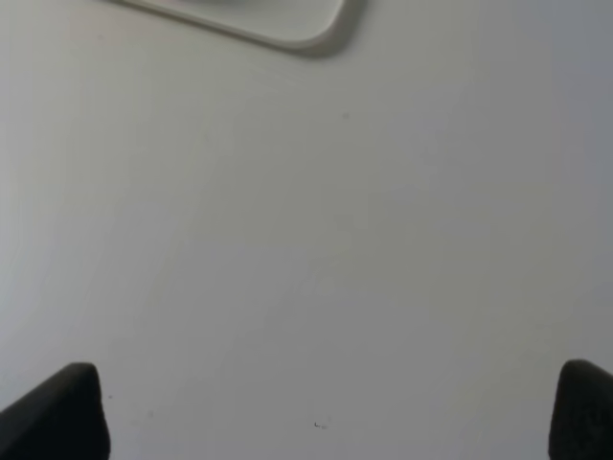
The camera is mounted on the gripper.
- distance camera to the point at <517, 108>: 43.1 cm
- estimated depth of the point at <544, 136>: 42.2 cm
- distance from camera to the point at <336, 80>: 43.5 cm
- the point at <561, 260> depth (from camera): 38.2 cm
- the point at <449, 183> distance from viewpoint: 40.2 cm
